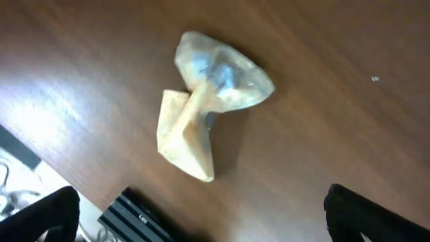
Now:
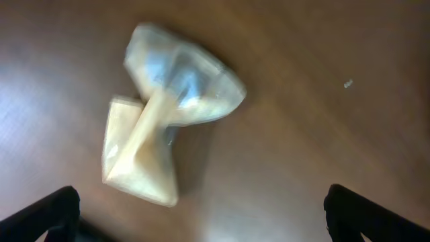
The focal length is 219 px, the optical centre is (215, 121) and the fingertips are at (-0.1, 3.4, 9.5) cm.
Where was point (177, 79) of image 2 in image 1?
[216, 73]
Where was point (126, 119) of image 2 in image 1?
[176, 104]
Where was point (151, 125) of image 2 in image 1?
[195, 110]
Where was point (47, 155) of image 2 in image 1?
[114, 135]
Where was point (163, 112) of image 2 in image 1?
[205, 100]
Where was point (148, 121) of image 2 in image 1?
[193, 107]
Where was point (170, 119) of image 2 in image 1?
[211, 106]
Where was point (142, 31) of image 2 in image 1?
[189, 35]
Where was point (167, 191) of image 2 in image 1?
[206, 167]
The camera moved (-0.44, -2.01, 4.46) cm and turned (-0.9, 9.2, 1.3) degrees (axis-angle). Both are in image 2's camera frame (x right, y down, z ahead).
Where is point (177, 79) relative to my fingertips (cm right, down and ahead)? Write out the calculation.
Same point in image 1: (216, 73)
Lens distortion: small
Corrected for the turn = (216, 73) rotated by (0.9, -9.2, -1.3) degrees = (179, 69)
Shift in y = 69 - 79 = -10 px
Pixels from centre = 69 - 121 = -52 px
Depth = (focal length * move down - pixels from centre * move ahead) / shift = (219 * (-2.01) - (-52) * 4.46) / (-10) = (-440.19 - (-231.92)) / (-10) = -208.27 / (-10) = 20.8 cm
Right of the camera = (x - centre x) * depth / focal length = (177 - 215) * 20.8 / 219 = -3.6 cm
Down from the camera = (y - centre y) * depth / focal length = (79 - 121) * 20.8 / 219 = -4.0 cm
From the fingertips = (right, down, depth) - fingertips = (-3.6, -4.0, 20.8) - (-0.1, 3.4, 9.5) = (-3.5, -7.4, 11.3) cm
Is that point where the fingertips would close? no
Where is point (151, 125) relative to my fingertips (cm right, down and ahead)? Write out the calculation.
Same point in image 1: (195, 110)
Lens distortion: small
Corrected for the turn = (195, 110) rotated by (0.9, -9.2, -1.3) degrees = (158, 107)
Shift in y = 107 - 125 = -18 px
Pixels from centre = 107 - 121 = -14 px
Depth = (focal length * move down - pixels from centre * move ahead) / shift = (219 * (-2.01) - (-14) * 4.46) / (-18) = (-440.19 - (-62.44)) / (-18) = -377.75 / (-18) = 21.0 cm
Right of the camera = (x - centre x) * depth / focal length = (151 - 215) * 21.0 / 219 = -6.1 cm
Down from the camera = (y - centre y) * depth / focal length = (125 - 121) * 21.0 / 219 = 0.4 cm
From the fingertips = (right, down, depth) - fingertips = (-6.1, 0.4, 21.0) - (-0.1, 3.4, 9.5) = (-6.0, -3.0, 11.5) cm
Is that point where the fingertips would close? no
